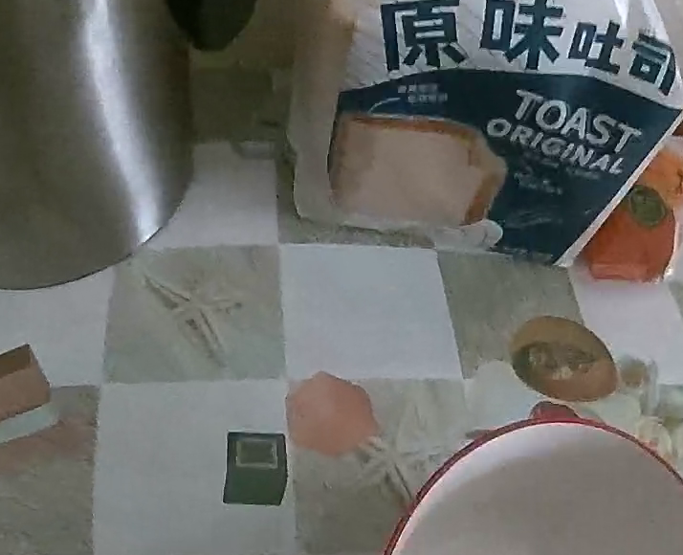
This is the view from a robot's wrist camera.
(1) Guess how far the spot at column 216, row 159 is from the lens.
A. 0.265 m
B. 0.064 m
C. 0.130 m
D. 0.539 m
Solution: A
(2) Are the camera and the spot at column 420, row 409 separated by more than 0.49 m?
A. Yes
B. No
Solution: B
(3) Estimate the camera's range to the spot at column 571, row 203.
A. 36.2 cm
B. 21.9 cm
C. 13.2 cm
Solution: B
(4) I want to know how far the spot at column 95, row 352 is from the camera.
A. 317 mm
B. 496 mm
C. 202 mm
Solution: C
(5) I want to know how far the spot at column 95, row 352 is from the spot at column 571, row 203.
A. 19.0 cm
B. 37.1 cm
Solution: A
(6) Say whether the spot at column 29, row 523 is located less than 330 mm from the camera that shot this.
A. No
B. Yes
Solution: B
